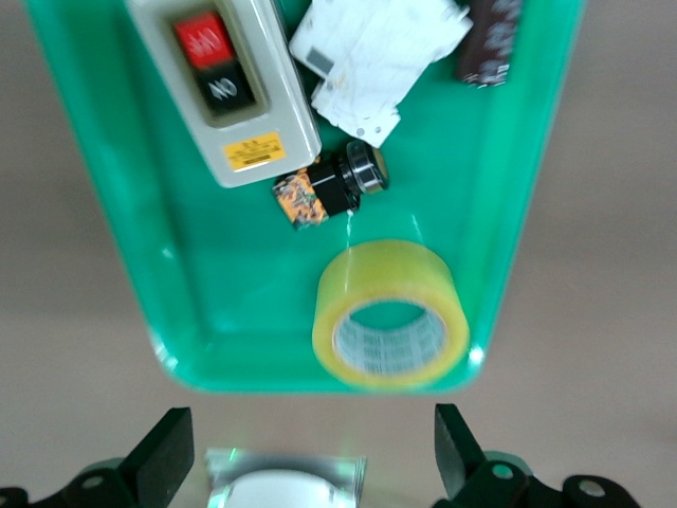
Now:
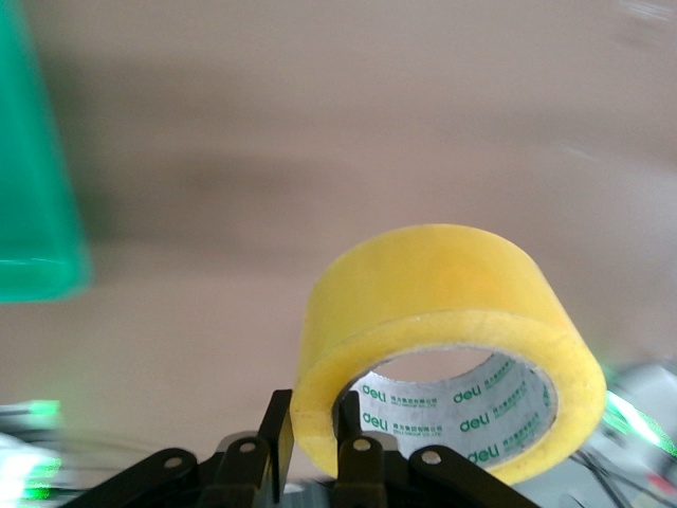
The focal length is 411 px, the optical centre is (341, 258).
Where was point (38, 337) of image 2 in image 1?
[386, 411]
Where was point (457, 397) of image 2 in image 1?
moved
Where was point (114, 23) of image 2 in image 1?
[622, 122]
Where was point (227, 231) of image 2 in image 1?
[625, 327]
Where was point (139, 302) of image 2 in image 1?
[494, 387]
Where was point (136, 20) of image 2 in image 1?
[650, 116]
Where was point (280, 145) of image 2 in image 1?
out of view
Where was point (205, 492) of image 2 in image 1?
on the gripper
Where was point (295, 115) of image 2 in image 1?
out of view
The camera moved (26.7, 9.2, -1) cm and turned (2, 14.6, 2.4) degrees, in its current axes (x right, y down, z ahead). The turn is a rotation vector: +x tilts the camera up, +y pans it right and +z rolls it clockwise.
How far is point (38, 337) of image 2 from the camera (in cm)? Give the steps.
In image 1: (386, 411)
Lens distortion: small
Without the rotation = (386, 411) rotated by (-2, -14.6, -2.4) degrees = (287, 428)
Disparity in x = 287 - 38 = 249 px
Pixels from centre = 287 - 341 = -54 px
Depth = (focal length · move right - pixels from centre · move ahead) / disparity = (411 · 26.7 - (-54) · (-1)) / 249 = (10973.7 - 54) / 249 = 10919.7 / 249 = 43.9 cm
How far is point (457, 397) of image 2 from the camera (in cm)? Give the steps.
In image 1: it moved, so can't triangulate
Depth by eye ≈ 19.1 cm
